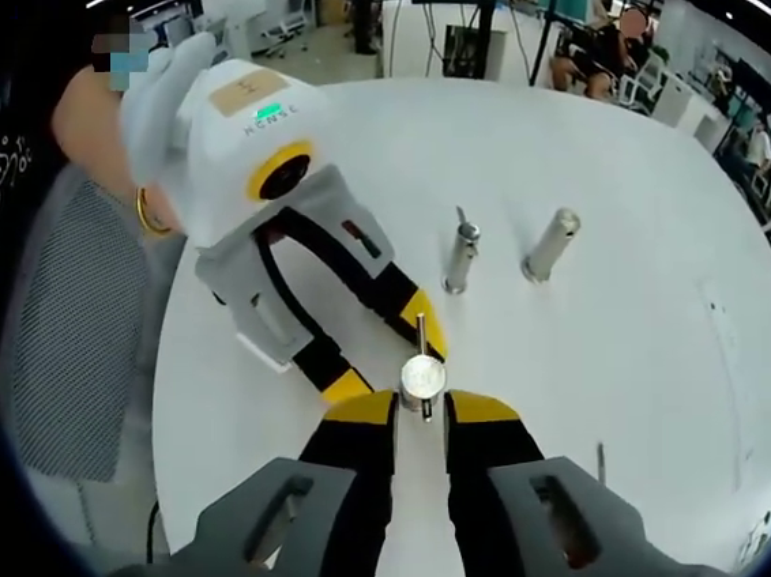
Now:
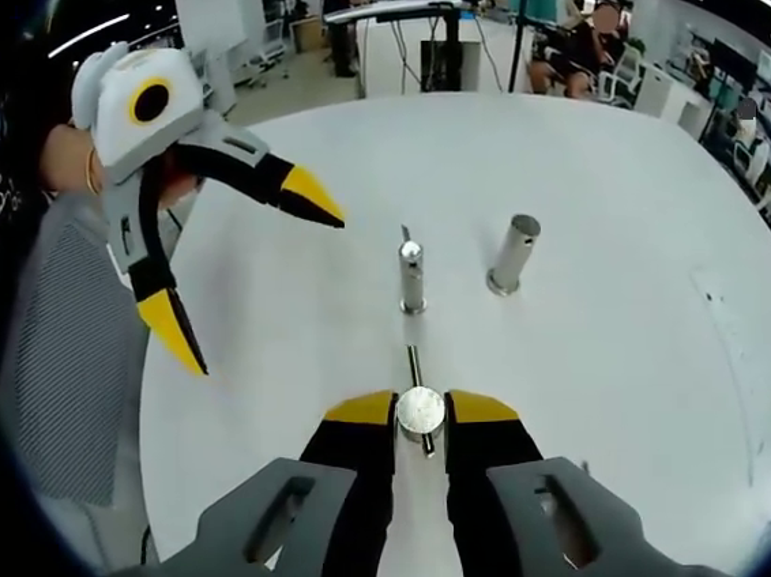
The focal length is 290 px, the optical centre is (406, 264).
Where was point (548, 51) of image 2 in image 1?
[572, 48]
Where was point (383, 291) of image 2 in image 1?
[423, 269]
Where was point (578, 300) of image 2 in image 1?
[599, 294]
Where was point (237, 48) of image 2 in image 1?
[257, 18]
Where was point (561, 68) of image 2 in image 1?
[584, 67]
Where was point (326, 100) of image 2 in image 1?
[344, 75]
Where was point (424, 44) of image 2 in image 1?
[449, 28]
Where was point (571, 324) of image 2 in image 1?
[593, 316]
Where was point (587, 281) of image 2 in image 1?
[608, 277]
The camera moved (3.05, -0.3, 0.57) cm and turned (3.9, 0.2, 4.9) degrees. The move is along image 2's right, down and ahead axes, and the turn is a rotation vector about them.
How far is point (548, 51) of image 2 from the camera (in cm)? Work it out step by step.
Match in image 1: (572, 48)
Lens distortion: too large to triangulate
Depth ≈ 158.7 cm
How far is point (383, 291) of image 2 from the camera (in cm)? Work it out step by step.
Match in image 1: (423, 269)
Lens distortion: small
Without the rotation = (423, 269) rotated by (-3.9, -0.2, -4.9) degrees = (423, 287)
Parallax in x = 423 - 383 = 40 px
Pixels from centre = 423 - 406 = 17 px
Depth = (focal length * move right - pixels from centre * move ahead) / parallax = (290 * 3.05 - 17 * 0.57) / 40 = (884.5 - 9.69) / 40 = 874.81 / 40 = 21.9 cm
